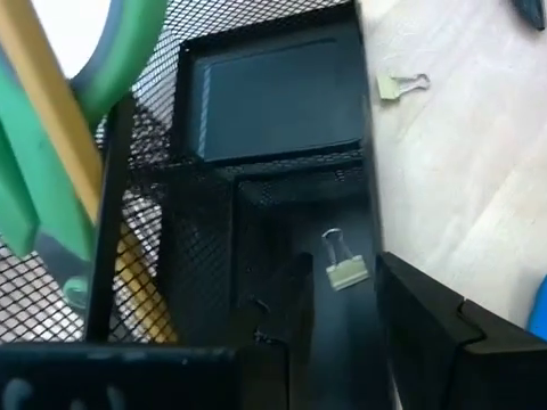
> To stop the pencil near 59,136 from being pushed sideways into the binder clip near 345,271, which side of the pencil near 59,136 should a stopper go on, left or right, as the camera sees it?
right
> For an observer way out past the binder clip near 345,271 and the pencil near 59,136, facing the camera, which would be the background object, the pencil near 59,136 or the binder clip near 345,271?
the pencil
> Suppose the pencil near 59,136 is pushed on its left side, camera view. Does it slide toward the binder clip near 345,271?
yes
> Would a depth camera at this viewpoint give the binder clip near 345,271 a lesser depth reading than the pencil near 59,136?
no
